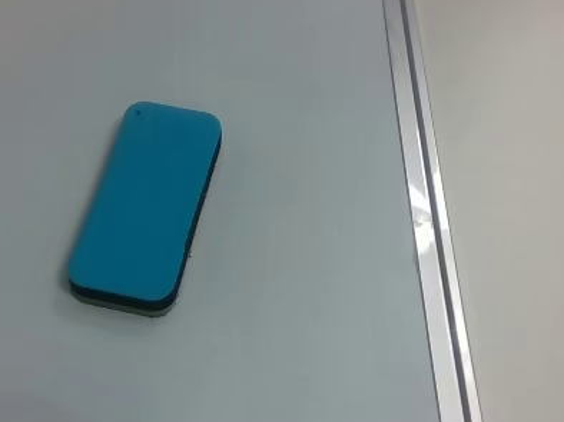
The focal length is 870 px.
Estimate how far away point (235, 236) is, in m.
0.429
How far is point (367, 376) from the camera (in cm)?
39.1
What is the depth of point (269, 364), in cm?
39.3
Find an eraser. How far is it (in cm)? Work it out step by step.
Location: (145, 209)
Opposite edges: (93, 192), (197, 222)
Apparent size = sqrt((197 - 93)^2 + (222 - 192)^2) = 108 px
True size ≈ 5.1 cm
Depth = focal length * true size / apparent size = 870 * 5.1 / 108 = 41.1 cm
